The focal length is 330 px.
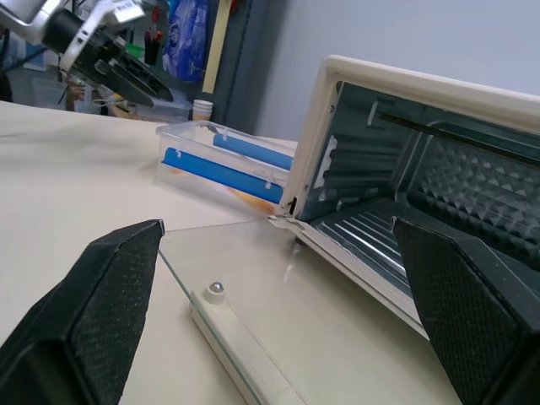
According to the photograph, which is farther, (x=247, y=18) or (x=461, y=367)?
(x=247, y=18)

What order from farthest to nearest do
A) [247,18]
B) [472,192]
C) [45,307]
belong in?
[247,18] > [472,192] > [45,307]

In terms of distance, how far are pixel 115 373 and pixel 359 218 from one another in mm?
340

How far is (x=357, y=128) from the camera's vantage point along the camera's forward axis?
0.338m

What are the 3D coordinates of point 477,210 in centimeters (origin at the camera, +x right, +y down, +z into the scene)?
(25.4, 1.0, 39.4)

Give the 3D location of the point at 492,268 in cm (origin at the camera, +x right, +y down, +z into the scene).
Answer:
(4.5, 1.3, 6.5)

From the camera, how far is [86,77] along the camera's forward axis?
0.369 metres

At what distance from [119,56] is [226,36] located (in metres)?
0.772

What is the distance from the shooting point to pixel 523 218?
355 mm

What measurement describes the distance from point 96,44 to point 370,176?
34.5 cm

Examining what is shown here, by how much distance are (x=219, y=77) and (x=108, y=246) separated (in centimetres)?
112.6

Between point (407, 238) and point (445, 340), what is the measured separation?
0.029m

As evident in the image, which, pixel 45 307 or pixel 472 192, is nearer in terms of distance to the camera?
pixel 45 307

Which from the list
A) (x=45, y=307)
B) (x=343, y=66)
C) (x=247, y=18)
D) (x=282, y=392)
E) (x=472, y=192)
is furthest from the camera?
(x=247, y=18)

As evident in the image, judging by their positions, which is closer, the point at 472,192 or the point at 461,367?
the point at 461,367

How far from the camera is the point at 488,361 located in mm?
61

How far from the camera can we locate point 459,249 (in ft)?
0.234

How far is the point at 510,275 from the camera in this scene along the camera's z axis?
64 mm

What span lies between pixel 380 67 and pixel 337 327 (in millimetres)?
209

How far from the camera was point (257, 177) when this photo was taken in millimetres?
380

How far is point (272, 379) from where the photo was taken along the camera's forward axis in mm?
181

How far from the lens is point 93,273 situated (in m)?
0.064

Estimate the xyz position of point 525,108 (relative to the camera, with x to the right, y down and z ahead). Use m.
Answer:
(0.155, -0.056, 0.196)
